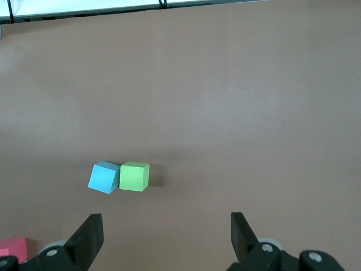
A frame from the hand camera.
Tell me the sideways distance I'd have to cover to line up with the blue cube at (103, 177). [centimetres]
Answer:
I need to move sideways to line up with the blue cube at (103, 177), and the move is 18.0cm left.
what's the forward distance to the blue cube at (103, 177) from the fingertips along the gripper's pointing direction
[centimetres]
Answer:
The gripper's remaining advance to be level with the blue cube at (103, 177) is 37.2cm.
